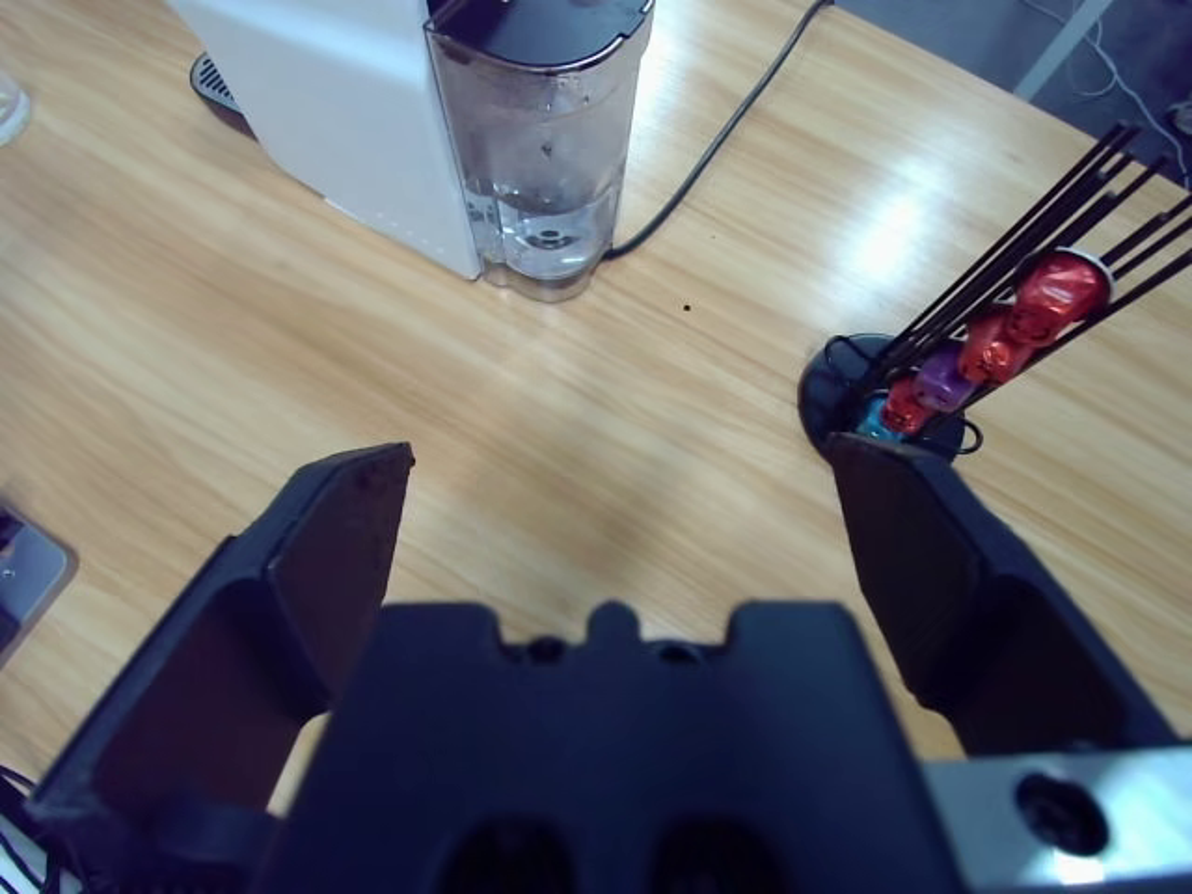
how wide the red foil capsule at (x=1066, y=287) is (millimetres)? 27mm
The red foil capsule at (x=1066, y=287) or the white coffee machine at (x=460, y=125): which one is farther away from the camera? The white coffee machine
